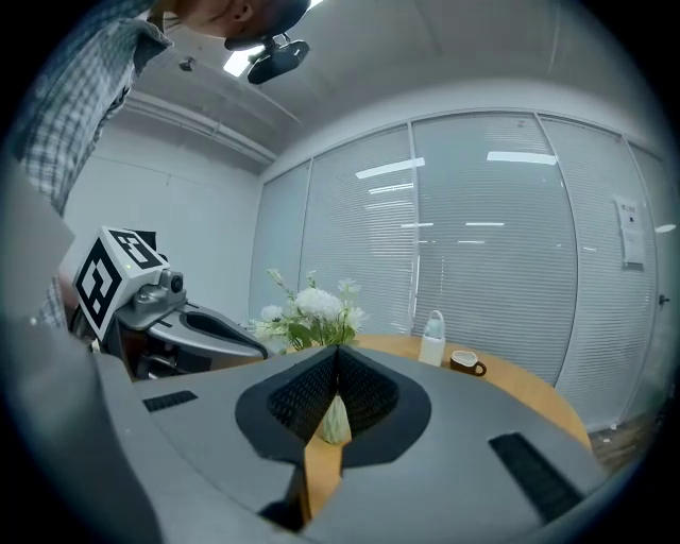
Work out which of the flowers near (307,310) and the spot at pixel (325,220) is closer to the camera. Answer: The flowers near (307,310)
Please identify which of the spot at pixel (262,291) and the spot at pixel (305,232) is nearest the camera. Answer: The spot at pixel (305,232)
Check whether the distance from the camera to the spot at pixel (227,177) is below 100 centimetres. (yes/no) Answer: No
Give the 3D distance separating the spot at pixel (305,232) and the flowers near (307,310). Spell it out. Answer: One hundred forty-four centimetres
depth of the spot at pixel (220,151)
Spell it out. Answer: One hundred seventy-five centimetres
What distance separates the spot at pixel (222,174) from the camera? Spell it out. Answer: One hundred eighty-four centimetres
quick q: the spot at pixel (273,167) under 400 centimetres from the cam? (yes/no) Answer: Yes
